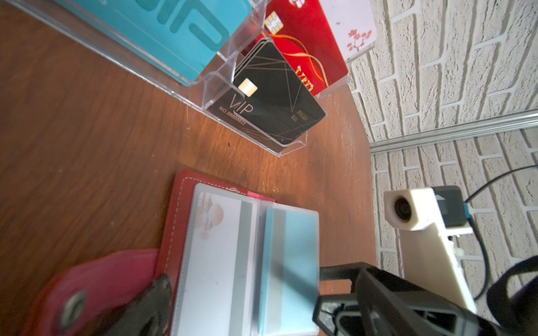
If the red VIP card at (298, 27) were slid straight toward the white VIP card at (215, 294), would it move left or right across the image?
left
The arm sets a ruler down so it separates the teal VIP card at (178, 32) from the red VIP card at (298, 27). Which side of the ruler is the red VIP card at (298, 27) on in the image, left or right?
right
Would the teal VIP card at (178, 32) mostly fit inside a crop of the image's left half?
yes
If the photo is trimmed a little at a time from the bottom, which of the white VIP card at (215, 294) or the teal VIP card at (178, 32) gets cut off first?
the white VIP card
